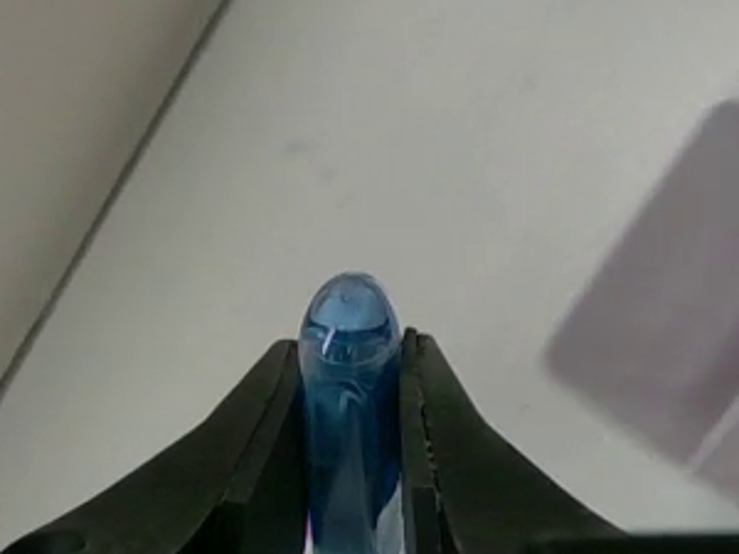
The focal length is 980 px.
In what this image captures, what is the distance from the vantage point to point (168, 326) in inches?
23.04

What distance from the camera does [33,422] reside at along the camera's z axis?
651 millimetres

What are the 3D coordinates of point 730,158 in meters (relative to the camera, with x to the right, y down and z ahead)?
(0.099, -0.032, 0.263)

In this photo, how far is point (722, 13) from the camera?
406 millimetres

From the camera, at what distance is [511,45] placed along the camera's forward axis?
1.546 feet

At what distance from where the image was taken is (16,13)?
55.4 cm

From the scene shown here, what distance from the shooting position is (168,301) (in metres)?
0.59

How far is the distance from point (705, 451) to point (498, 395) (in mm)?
176

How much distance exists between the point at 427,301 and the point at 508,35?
0.448 feet

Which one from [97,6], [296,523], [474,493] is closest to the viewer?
[474,493]

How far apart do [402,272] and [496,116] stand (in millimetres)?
89

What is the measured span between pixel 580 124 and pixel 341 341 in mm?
343

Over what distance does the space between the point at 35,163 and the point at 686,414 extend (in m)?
0.46

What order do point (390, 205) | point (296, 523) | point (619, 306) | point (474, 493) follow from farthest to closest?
point (390, 205)
point (619, 306)
point (296, 523)
point (474, 493)

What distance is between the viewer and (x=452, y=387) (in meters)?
0.12

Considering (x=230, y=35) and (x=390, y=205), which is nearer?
(x=390, y=205)

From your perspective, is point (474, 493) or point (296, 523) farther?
point (296, 523)

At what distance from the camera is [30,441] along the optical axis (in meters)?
0.65

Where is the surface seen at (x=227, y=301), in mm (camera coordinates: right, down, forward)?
(-80, 14, 559)

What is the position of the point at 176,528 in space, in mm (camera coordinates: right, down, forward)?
(-16, 20, 80)

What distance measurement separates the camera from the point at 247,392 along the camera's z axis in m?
0.12

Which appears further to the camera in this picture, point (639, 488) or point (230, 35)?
point (230, 35)

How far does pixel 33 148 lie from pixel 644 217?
17.70 inches
